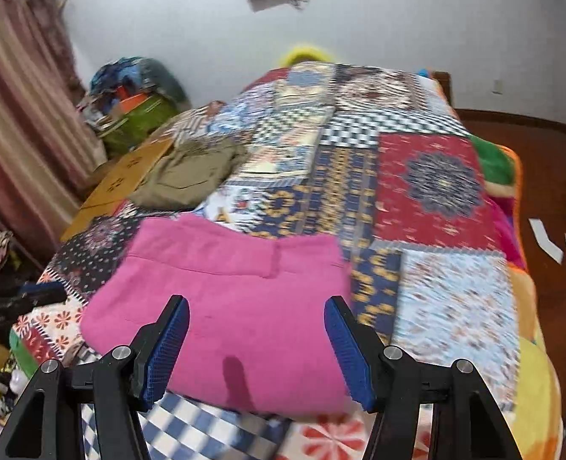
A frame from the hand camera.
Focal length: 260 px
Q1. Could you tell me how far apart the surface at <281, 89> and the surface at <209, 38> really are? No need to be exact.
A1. 112 centimetres.

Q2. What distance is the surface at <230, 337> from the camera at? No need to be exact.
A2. 16 centimetres.

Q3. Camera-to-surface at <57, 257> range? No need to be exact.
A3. 40 centimetres.

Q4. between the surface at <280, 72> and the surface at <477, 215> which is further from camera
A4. The surface at <280, 72>.

